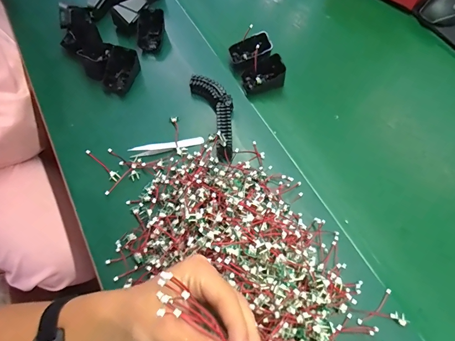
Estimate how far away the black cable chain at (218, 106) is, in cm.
47.1
